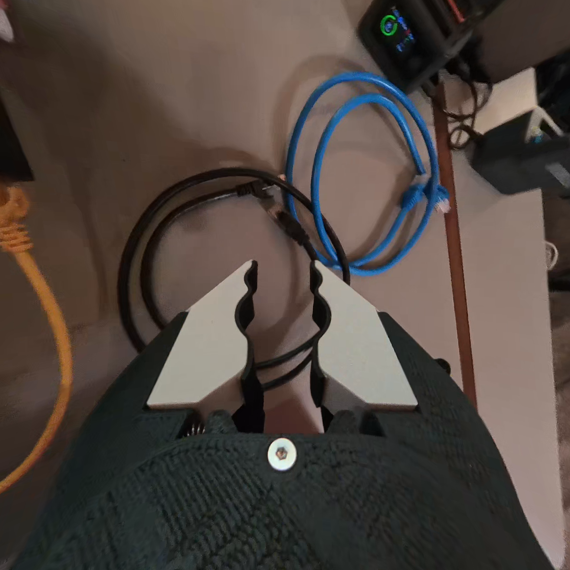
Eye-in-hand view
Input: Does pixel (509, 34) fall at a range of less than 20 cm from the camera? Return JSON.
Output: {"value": false}
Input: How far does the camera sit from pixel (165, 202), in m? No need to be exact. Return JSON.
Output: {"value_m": 0.17}
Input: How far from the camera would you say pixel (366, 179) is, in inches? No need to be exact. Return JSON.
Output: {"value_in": 9}
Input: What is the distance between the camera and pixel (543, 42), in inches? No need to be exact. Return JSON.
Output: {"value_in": 10}
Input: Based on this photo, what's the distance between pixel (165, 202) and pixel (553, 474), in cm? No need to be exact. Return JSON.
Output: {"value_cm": 61}
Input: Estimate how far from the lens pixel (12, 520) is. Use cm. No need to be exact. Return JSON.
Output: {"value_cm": 15}
